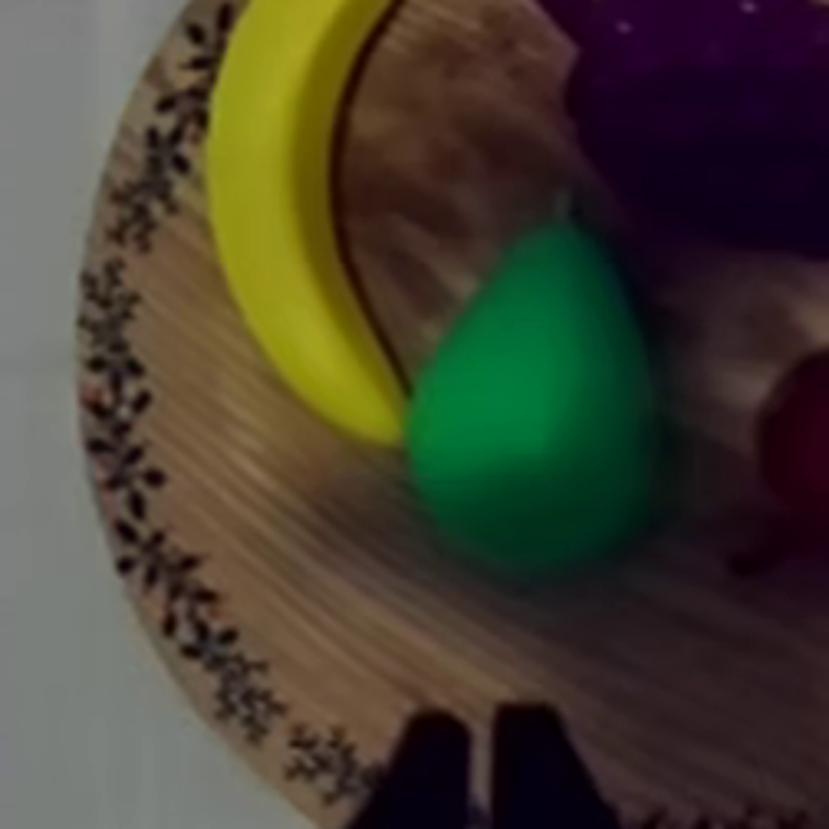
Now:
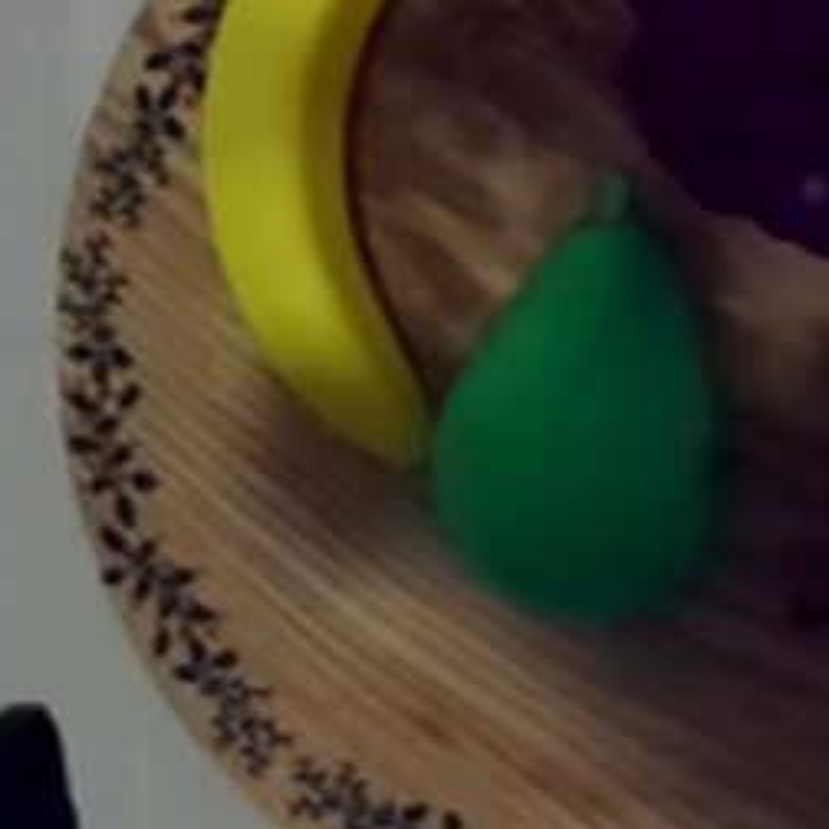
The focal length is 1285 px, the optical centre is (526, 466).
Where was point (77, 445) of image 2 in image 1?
[94, 448]
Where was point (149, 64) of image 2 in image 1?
[158, 107]
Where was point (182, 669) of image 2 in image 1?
[188, 647]
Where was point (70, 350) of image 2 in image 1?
[89, 362]
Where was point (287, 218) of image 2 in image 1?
[280, 231]
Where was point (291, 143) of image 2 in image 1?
[282, 166]
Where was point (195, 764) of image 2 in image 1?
[199, 738]
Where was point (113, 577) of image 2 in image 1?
[125, 566]
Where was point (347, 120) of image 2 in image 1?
[331, 151]
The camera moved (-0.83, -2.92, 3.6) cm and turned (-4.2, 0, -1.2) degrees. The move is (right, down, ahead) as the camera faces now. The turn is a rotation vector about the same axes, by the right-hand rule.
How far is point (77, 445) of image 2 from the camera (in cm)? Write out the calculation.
Same point in image 1: (94, 448)
Lens distortion: too large to triangulate
Depth by eye ≈ 32.3 cm
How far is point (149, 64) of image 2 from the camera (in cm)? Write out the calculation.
Same point in image 1: (158, 107)
Lens distortion: too large to triangulate
Depth by eye ≈ 30.3 cm
